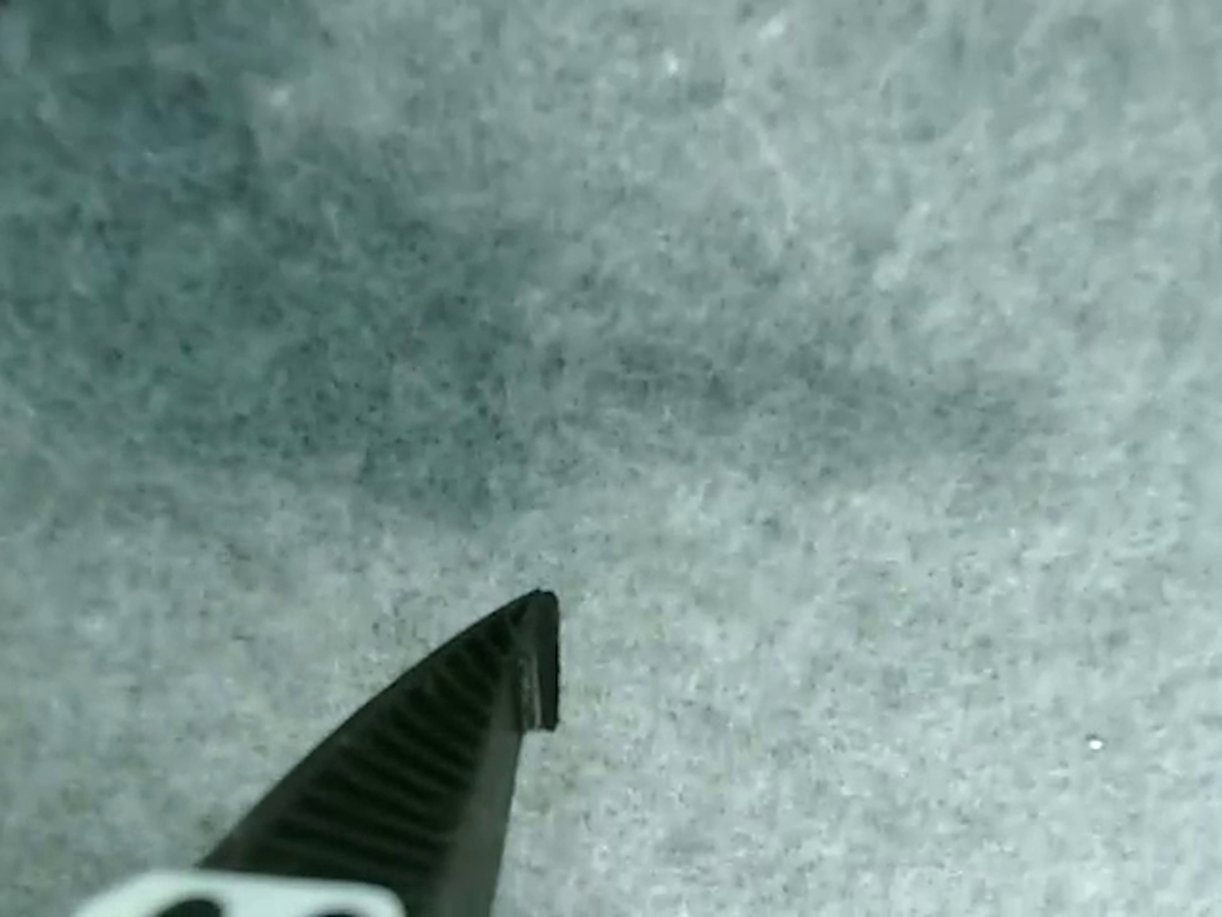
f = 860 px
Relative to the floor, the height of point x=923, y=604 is 0 inches.
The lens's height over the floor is 5 inches.
